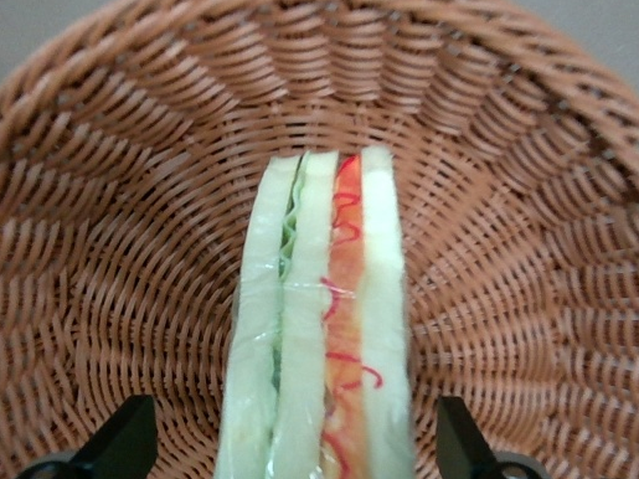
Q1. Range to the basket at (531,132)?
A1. about 17.1 cm

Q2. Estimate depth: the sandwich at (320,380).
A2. about 12.6 cm

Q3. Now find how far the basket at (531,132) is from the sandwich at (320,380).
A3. about 11.7 cm

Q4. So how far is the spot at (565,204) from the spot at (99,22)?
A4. about 17.4 cm

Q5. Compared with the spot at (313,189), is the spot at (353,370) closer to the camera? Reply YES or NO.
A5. YES

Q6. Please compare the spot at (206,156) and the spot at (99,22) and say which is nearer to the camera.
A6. the spot at (99,22)

